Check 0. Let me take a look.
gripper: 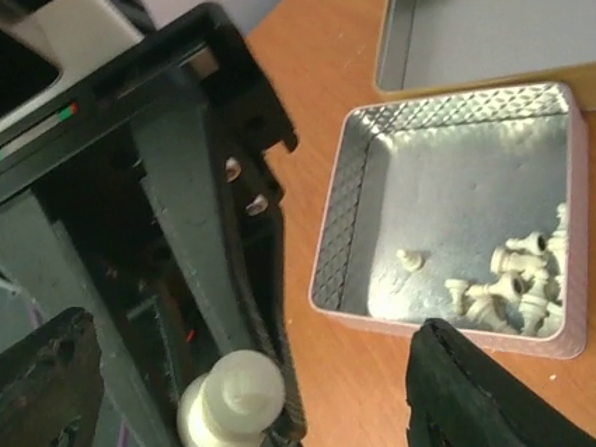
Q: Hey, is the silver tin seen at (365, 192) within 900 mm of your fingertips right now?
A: yes
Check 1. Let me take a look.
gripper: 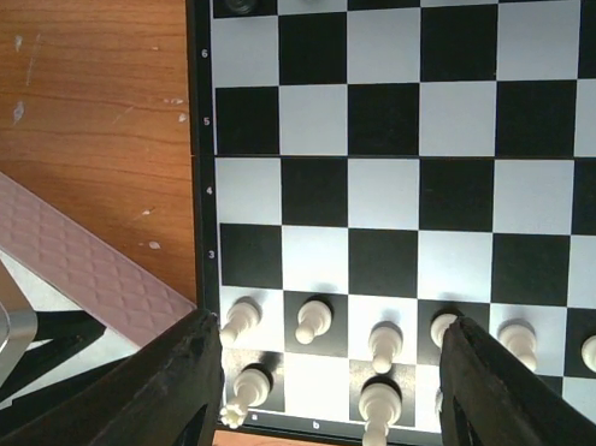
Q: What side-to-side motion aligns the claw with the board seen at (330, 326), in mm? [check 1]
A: left: 2 mm
